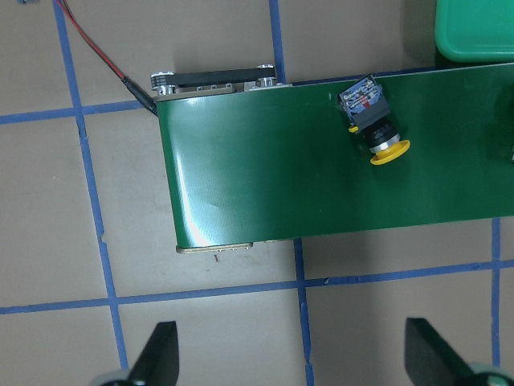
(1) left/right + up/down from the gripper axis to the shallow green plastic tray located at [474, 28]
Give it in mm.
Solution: To line the gripper up with the shallow green plastic tray located at [474, 28] in its own frame, it should move 222mm right and 210mm up.
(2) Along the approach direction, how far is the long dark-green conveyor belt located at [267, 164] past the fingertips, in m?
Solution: Approx. 0.216m.
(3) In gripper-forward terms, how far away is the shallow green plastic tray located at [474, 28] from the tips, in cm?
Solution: 27.4cm in the pointing direction.
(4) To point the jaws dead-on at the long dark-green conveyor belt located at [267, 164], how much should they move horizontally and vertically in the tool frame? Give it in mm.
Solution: In gripper coordinates, pointing the fingers straight at the long dark-green conveyor belt located at [267, 164] calls for a shift of 6mm left and 63mm up.
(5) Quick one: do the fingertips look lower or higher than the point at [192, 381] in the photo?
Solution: In the photo, the fingertips appear higher than the point at [192, 381].
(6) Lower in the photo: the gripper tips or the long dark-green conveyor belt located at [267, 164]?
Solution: The gripper tips are lower in the photo.
